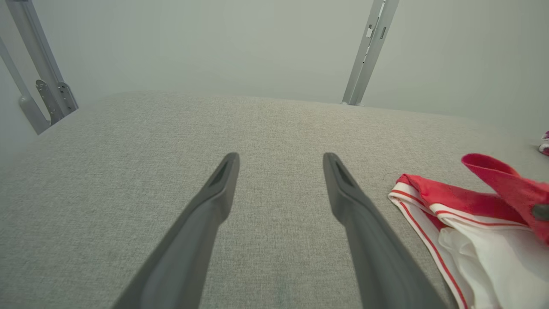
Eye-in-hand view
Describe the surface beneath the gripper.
It is a wide, flat surface covered in plain grey, fabric-like material.
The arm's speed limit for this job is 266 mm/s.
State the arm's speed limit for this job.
The arm's speed limit is 266 mm/s.
Can you tell how far pixel (x=375, y=46) is from the camera? Measure in mm. Just the number.
673
Taking depth into account, what's the distance between the garment at (x=463, y=215) and pixel (x=216, y=257)? Measure in mm. Just the number.
220
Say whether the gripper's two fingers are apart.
Yes, the two fingers are apart with a gap between them.
How much more distant than pixel (x=216, y=257) is pixel (x=258, y=216)? Measure in mm. Just the number.
31
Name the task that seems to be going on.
Handling or folding cloth items
From this vantage point, how far off is the garment at (x=463, y=215)? Measure in mm. Just the number.
183
